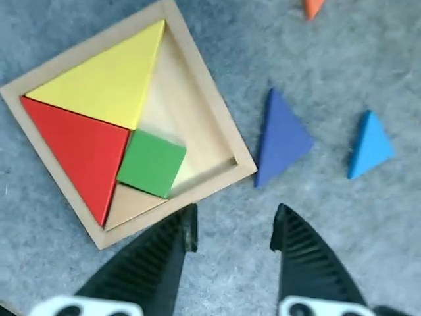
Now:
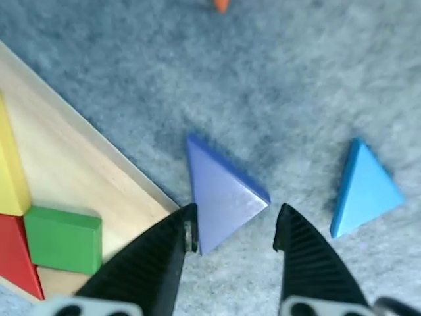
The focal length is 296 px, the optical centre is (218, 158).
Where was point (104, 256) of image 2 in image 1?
[173, 186]
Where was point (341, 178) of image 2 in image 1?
[356, 139]
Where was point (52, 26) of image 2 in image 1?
[211, 9]
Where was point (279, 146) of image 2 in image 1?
[322, 110]
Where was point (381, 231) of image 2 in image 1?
[378, 187]
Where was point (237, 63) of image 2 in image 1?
[308, 52]
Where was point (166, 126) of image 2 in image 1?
[255, 84]
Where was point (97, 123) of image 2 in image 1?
[212, 74]
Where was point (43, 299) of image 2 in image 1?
[104, 224]
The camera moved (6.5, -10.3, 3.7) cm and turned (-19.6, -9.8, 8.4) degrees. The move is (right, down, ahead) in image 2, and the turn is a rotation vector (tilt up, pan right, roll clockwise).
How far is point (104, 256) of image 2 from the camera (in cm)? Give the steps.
Same point in image 1: (173, 186)
Lens distortion: small
Without the rotation = (173, 186) rotated by (19.6, 9.8, -8.4) degrees = (221, 86)
Parallax in y = 86 − 256 = -170 px
Pixels from centre = 86 − 158 = -72 px
Depth = (focal length × move down − pixels from centre × move ahead) / parallax = (296 × (-10.3) − (-72) × 3.7) / (-170) = (-3048.8 − (-266.4)) / (-170) = -2782.4 / (-170) = 16.4 cm
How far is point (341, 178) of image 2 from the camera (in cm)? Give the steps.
Same point in image 1: (356, 139)
Lens distortion: small
Without the rotation = (356, 139) rotated by (19.6, 9.8, -8.4) degrees = (430, -8)
Parallax in y = -8 − 178 = -186 px
Pixels from centre = -8 − 158 = -166 px
Depth = (focal length × move down − pixels from centre × move ahead) / parallax = (296 × (-10.3) − (-166) × 3.7) / (-186) = (-3048.8 − (-614.2)) / (-186) = -2434.6 / (-186) = 13.1 cm
